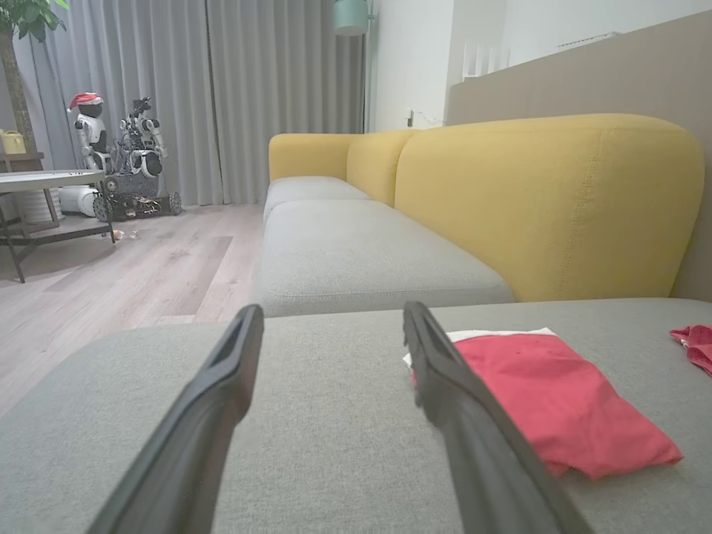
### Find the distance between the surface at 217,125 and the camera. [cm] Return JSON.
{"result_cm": 345.2}

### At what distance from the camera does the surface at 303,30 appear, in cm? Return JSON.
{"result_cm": 336.9}

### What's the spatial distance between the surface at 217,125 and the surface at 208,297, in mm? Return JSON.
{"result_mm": 2571}

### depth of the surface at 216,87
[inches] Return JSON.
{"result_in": 131.9}

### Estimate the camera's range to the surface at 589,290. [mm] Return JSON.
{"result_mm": 759}

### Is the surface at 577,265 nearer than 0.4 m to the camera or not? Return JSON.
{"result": false}

